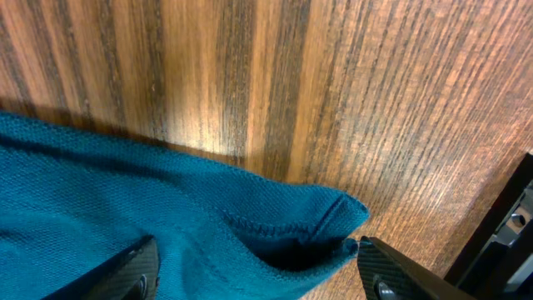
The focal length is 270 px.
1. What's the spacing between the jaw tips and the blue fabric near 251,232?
0.8 centimeters
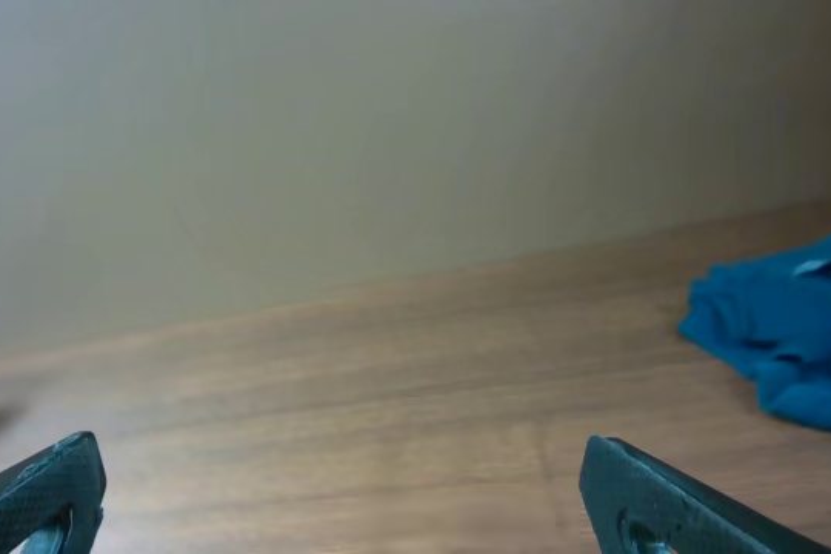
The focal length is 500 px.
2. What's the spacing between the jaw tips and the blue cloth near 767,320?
40.5 centimeters
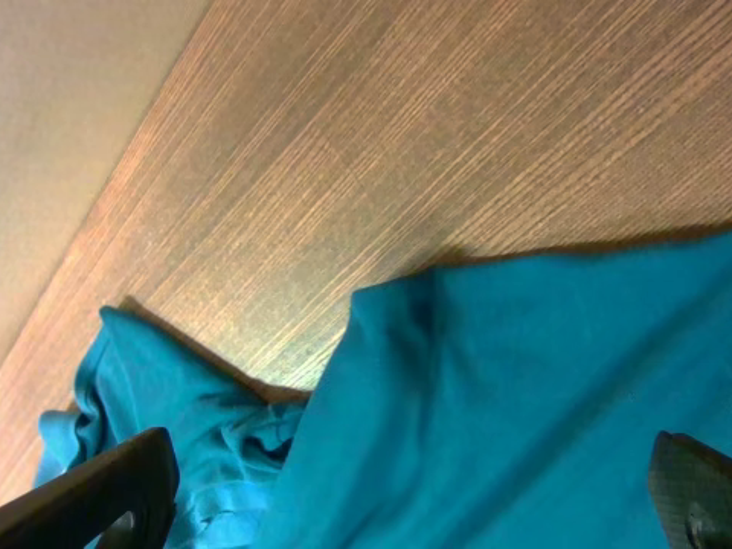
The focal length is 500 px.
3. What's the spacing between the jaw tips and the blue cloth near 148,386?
35.9 centimeters
